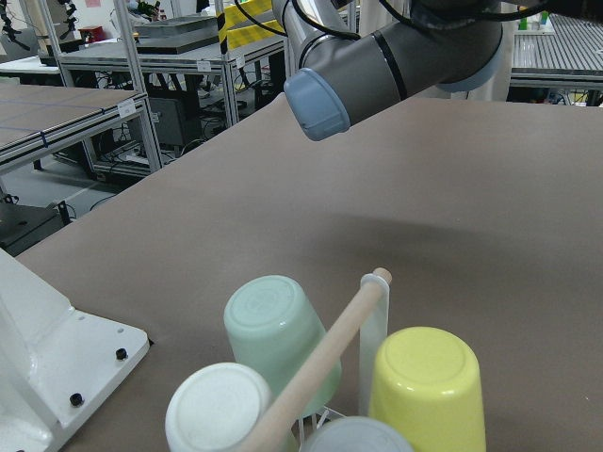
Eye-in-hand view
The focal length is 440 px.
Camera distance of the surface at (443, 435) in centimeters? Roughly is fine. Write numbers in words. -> Twenty-three centimetres
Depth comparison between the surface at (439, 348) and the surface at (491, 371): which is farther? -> The surface at (491, 371)
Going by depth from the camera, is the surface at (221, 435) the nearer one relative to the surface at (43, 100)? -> Yes
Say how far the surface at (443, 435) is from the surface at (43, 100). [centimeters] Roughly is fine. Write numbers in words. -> One hundred eighty-six centimetres
